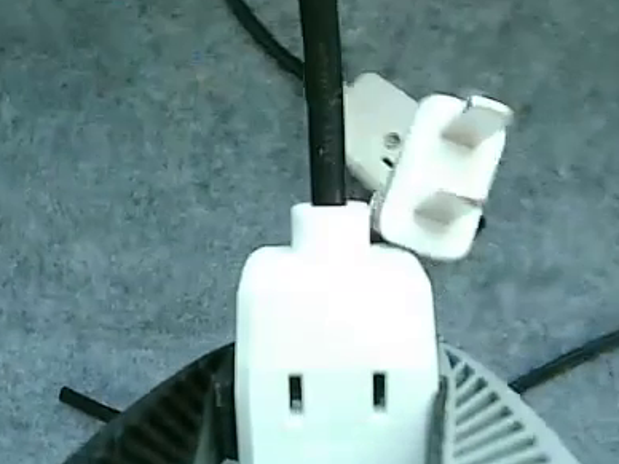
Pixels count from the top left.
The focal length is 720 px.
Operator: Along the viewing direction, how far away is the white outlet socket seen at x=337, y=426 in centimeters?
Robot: 11
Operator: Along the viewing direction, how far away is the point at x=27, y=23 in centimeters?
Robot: 27
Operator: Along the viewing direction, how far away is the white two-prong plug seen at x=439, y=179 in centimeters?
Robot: 21
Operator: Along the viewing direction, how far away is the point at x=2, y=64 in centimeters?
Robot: 27
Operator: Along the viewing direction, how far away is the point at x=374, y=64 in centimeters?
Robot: 26
